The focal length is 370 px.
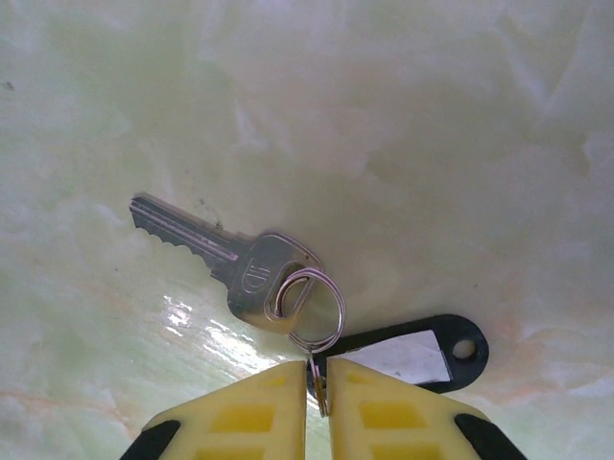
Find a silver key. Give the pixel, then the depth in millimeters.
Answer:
(225, 261), 99 millimeters

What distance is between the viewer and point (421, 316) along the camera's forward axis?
98 mm

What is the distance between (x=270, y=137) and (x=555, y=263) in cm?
7.7

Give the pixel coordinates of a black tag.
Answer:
(408,350)

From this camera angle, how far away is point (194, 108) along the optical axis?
0.298 feet

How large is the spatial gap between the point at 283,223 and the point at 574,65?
0.075 metres

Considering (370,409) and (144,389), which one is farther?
(144,389)

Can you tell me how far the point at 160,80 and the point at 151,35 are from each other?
0.010 meters

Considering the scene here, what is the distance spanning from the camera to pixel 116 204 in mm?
98

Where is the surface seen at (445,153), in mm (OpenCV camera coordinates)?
(32, -18, 88)

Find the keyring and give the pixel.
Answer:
(313, 307)

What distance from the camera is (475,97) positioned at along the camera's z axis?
0.085m

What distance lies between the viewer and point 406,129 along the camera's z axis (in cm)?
8.8

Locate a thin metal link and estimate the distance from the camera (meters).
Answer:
[316, 367], 0.102 meters

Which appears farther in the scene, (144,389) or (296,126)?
(144,389)

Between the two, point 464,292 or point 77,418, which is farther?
point 77,418

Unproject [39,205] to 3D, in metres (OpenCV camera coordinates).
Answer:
(-0.073, -0.007, 0.100)

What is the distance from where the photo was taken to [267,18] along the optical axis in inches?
3.34

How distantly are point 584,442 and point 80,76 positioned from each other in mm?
164

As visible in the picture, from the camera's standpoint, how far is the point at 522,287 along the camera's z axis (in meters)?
0.093

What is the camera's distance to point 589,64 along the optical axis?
3.19 inches
